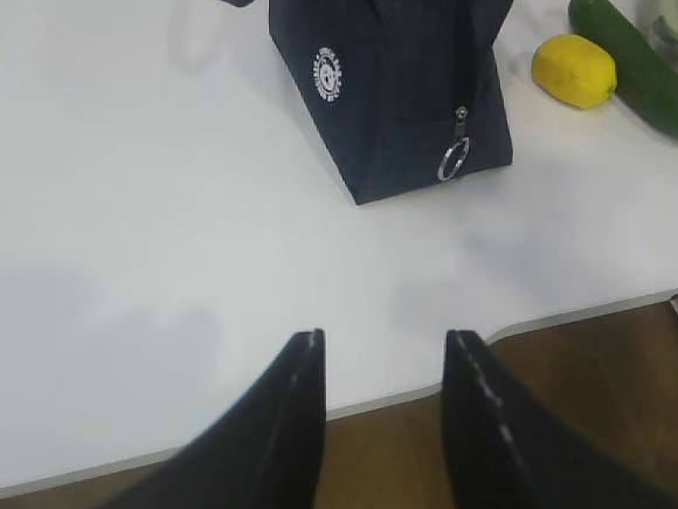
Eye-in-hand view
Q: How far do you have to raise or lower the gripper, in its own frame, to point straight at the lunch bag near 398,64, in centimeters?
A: Go 3.9cm up.
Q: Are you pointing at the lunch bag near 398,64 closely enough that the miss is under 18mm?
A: no
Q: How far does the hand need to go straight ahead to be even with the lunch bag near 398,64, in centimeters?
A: Still 22.1cm.
